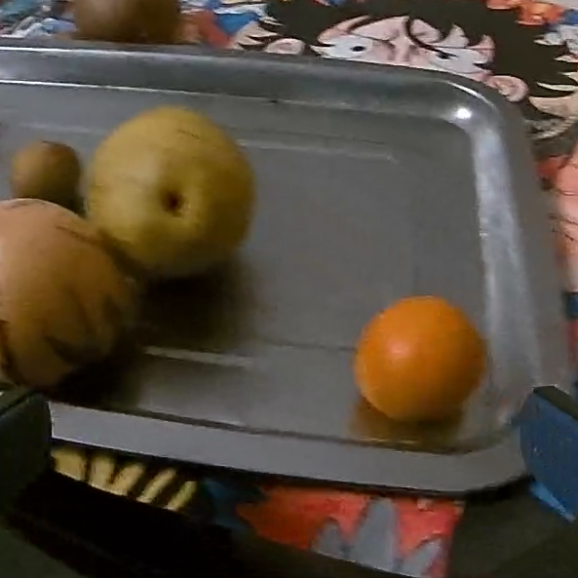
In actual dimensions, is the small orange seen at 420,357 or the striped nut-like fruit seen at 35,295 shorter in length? the small orange
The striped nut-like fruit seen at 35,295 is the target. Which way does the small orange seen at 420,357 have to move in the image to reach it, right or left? left
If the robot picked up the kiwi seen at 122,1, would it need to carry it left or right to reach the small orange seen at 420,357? right
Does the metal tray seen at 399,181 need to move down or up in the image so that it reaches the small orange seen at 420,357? down
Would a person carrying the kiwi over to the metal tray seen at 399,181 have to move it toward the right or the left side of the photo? right
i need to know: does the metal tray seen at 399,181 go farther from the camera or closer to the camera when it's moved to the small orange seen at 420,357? closer
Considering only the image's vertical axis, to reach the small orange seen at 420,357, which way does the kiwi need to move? down
